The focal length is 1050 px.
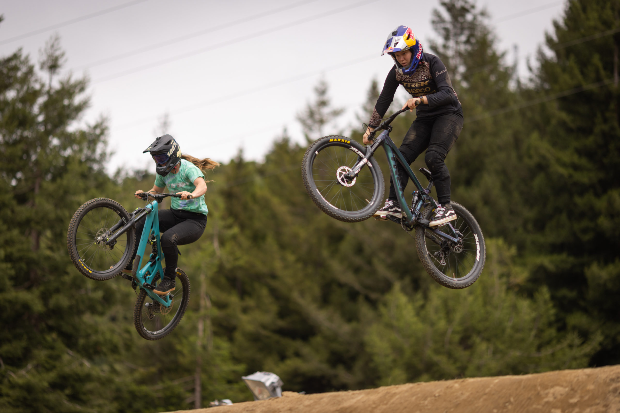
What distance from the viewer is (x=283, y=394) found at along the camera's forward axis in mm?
22625

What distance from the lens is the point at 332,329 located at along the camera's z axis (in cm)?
6869

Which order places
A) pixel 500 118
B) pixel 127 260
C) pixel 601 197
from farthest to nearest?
1. pixel 500 118
2. pixel 601 197
3. pixel 127 260

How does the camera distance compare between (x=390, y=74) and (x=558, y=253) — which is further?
(x=558, y=253)

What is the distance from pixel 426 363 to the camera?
52312 mm

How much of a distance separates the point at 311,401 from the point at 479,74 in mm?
57073

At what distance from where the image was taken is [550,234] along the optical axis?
61.5 metres

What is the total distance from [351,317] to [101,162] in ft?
87.8

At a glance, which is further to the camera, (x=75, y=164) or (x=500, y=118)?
(x=500, y=118)

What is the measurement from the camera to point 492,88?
249 ft

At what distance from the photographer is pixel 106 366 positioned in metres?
55.5

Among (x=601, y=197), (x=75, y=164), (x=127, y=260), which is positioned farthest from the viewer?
(x=601, y=197)

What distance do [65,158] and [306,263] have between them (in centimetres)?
3272

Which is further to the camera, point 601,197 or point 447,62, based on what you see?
point 447,62

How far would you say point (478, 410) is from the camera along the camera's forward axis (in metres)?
16.9

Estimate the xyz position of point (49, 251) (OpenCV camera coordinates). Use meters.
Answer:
(-10.96, 1.89, 44.41)

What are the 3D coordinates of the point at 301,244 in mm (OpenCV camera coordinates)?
(-637, 2845, 78187)

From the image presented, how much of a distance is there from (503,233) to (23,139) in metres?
31.2

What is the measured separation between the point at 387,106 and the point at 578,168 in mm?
45610

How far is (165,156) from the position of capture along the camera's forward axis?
14656mm

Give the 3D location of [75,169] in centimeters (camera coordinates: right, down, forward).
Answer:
(-1038, -165, 4672)

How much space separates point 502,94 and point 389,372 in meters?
28.7

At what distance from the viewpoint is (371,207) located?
14164 millimetres
